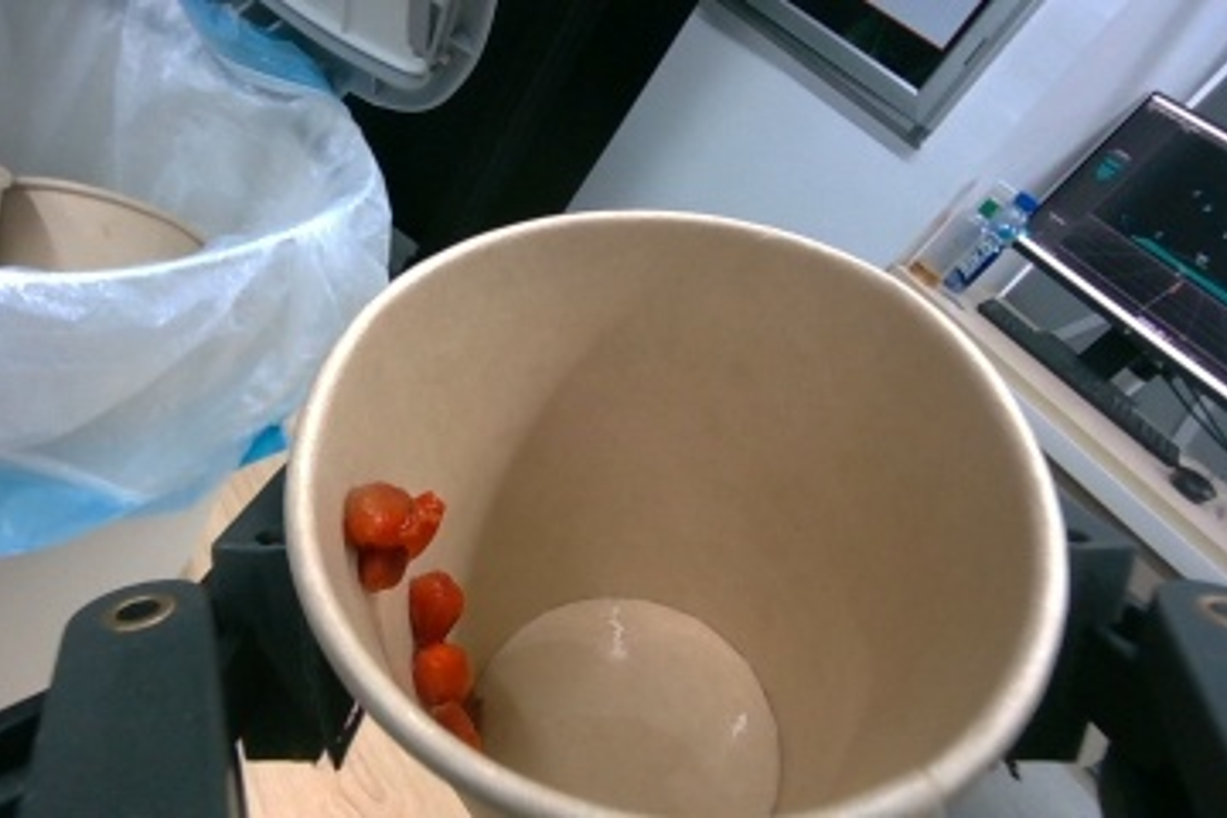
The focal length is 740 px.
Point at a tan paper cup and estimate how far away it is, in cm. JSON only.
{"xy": [714, 441], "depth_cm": 12.4}
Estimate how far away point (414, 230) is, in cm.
164.2
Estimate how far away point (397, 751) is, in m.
0.370
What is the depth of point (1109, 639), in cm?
6.9
